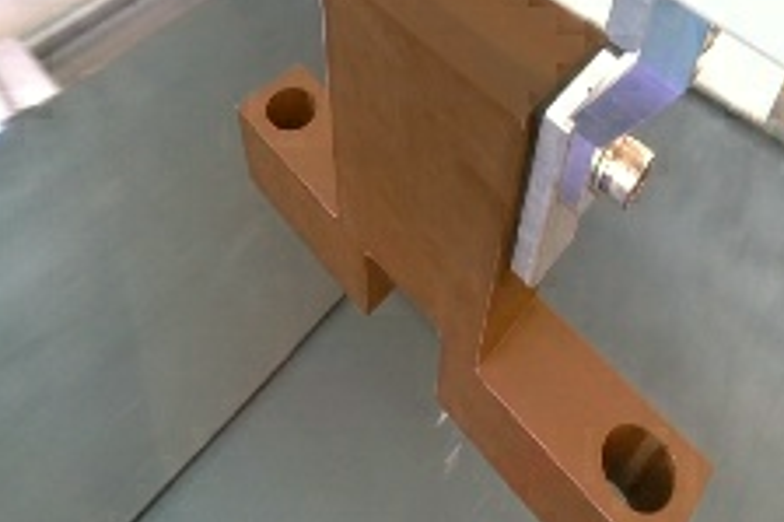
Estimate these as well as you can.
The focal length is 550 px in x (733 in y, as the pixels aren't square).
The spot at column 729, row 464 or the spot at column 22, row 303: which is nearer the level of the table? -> the spot at column 729, row 464
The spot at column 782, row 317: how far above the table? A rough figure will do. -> 4 in
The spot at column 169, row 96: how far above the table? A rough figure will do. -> 6 in
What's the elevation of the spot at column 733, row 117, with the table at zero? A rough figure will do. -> 6 in
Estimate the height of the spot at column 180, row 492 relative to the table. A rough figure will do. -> 0 in
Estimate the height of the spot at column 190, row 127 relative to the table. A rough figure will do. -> 5 in
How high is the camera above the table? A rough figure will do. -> 15 in
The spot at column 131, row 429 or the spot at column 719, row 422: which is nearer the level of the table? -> the spot at column 131, row 429
